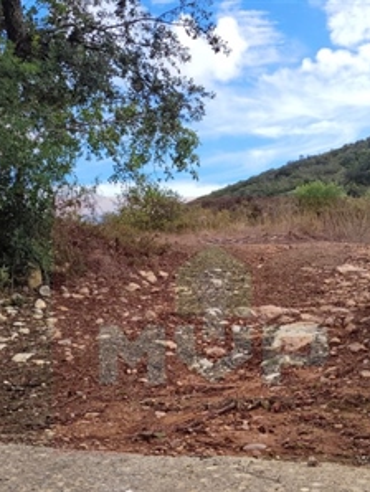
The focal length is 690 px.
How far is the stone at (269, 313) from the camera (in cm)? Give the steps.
Opposite edges: (256, 312), (288, 310)
Physical size ≈ 32.9 cm
Size in the image = √((288 − 256)² + (312 − 310)²) = 32 px
Depth = focal length × physical size ÷ size in the image = 690 × 32.9 ÷ 32 = 709.4 cm
